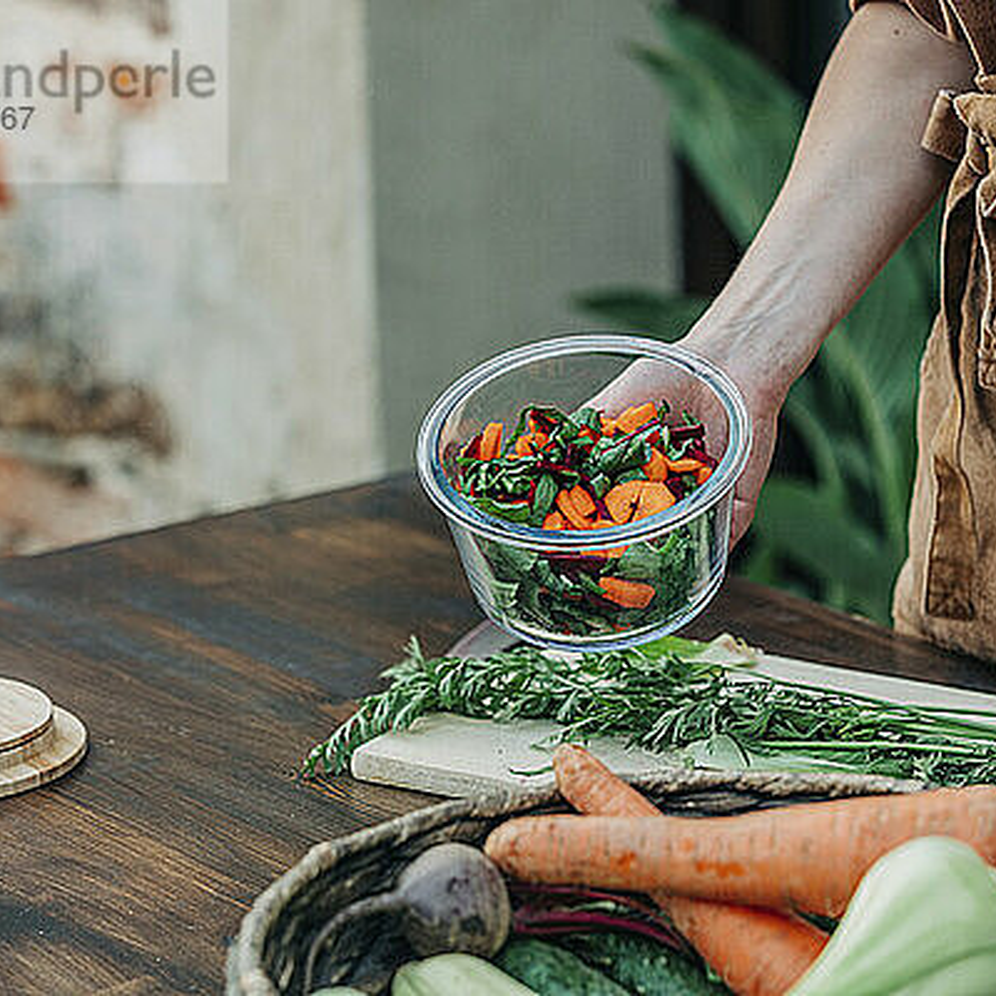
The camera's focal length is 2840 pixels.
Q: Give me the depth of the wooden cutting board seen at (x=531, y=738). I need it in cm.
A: 132.6
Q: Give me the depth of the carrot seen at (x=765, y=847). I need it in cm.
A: 101.8
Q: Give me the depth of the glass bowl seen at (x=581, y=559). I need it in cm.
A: 126.4
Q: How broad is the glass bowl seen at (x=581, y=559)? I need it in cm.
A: 14.2
